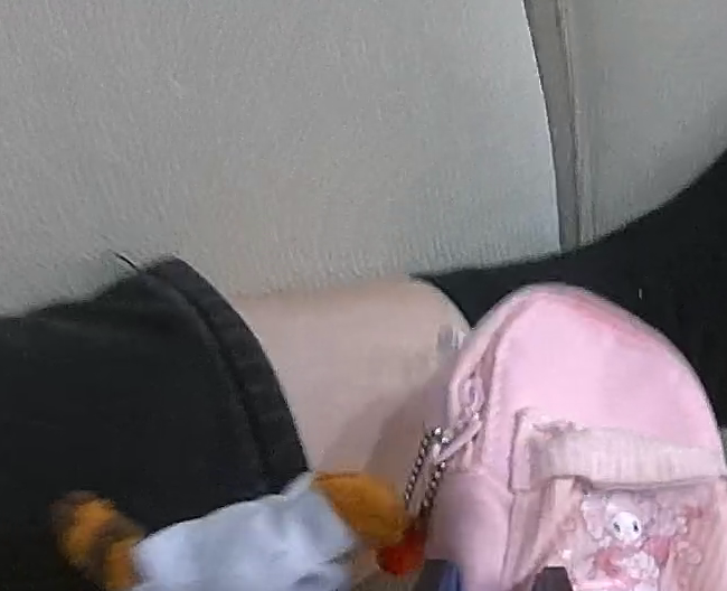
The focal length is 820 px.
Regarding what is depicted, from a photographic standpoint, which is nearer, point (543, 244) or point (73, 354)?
point (73, 354)

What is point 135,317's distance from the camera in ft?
0.760

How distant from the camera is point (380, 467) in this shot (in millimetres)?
223

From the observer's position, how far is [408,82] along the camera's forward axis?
29.1 centimetres

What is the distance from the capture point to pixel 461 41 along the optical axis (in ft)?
0.965

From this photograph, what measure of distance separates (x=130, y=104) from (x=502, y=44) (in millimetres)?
139

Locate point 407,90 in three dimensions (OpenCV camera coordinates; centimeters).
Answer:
(1.5, -7.4, 29.2)

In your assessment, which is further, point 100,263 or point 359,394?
point 100,263

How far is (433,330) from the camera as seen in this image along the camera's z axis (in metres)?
0.251

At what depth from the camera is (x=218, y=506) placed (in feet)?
0.663

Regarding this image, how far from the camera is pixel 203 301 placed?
239 millimetres

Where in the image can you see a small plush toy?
(245, 552)

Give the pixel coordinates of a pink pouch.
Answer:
[581, 485]

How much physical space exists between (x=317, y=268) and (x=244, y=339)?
0.081 meters

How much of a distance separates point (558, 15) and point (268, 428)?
0.198 meters

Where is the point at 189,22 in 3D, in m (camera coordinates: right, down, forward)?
(-0.061, -0.093, 0.268)

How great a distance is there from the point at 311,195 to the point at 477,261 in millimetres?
72

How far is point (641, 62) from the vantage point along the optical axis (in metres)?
0.310

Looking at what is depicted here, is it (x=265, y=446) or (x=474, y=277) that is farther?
(x=474, y=277)
